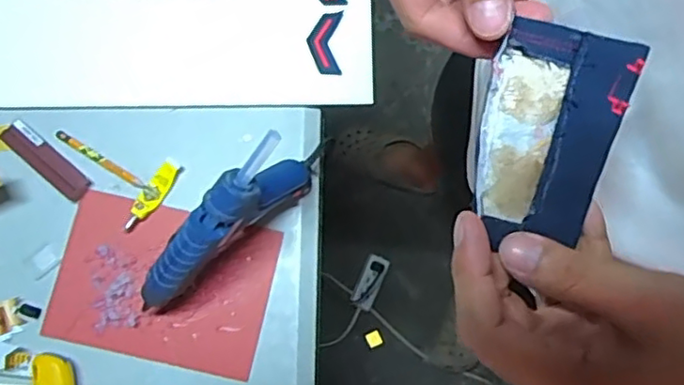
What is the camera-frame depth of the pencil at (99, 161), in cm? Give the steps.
Edges: (56, 131), (152, 192)
Real span across the view: about 10.8 cm
Apparent span = sqrt((152 - 56)^2 + (192 - 131)^2) = 114 px
Focal length: about 630 px
Distance from the camera = focal length * real span / apparent span = 630 * 10.8 / 114 = 59.7 cm
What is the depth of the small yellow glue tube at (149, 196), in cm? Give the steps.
Edges: (176, 163), (125, 231)
Real span across the view: about 8.0 cm
Apparent span = sqrt((176 - 125)^2 + (231 - 163)^2) = 85 px
Distance from the camera = focal length * real span / apparent span = 630 * 8.0 / 85 = 59.3 cm
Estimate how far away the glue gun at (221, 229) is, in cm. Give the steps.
Edges: (142, 308), (321, 143)
Real span across the view: about 20.1 cm
Apparent span = sqrt((321 - 142)^2 + (308 - 143)^2) = 243 px
Distance from the camera = focal length * real span / apparent span = 630 * 20.1 / 243 = 52.1 cm
